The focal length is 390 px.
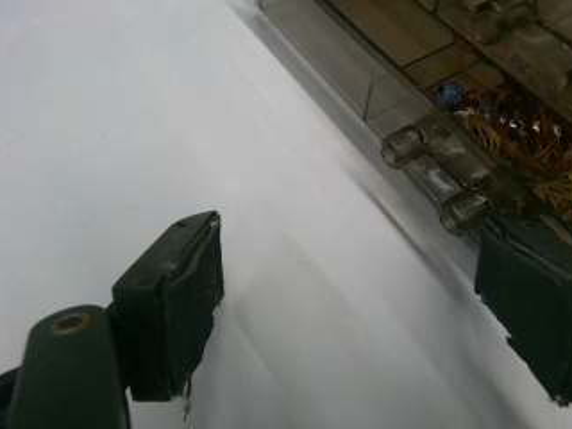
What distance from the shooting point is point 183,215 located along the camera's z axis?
0.13 meters

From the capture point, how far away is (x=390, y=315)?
10.7 centimetres

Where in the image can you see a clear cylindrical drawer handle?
(435, 176)

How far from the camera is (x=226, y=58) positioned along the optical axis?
15.9 centimetres

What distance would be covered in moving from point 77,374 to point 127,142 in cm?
10.3

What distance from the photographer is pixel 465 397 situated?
0.10m

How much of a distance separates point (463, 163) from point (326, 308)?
5.4cm

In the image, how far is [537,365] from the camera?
7.0 centimetres

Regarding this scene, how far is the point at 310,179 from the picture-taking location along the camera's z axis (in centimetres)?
13.0

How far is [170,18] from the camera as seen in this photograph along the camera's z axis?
173mm

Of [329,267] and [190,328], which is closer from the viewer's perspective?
[190,328]

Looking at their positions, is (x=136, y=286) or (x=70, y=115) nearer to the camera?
(x=136, y=286)

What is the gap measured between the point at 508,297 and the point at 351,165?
68mm

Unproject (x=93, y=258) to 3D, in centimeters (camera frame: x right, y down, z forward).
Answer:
(-5.8, 1.3, 12.2)

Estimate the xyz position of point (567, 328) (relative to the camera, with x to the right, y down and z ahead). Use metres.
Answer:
(0.048, 0.019, 0.062)

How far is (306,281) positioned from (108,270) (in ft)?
0.20

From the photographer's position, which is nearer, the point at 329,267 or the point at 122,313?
the point at 122,313

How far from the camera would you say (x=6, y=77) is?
0.529ft
